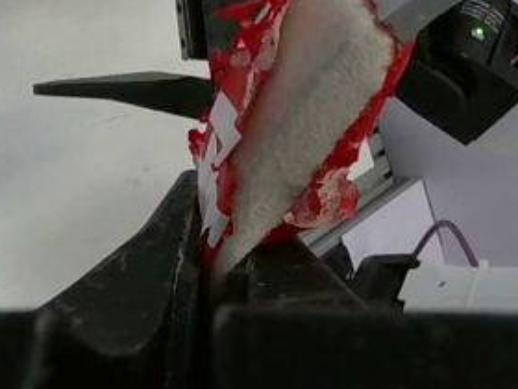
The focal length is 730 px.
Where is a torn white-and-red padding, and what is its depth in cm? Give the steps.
Location: (311, 69)
Opposite edges: (217, 90), (362, 140)
Size in pixels = √((362 - 217)² + (140 - 90)²) = 153 px
Actual size ≈ 1.9 cm
Distance from the camera = focal length × actual size / size in pixels = 730 × 1.9 / 153 = 9.1 cm
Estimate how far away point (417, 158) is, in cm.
93.0
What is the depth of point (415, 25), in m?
0.084
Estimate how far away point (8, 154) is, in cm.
52.8
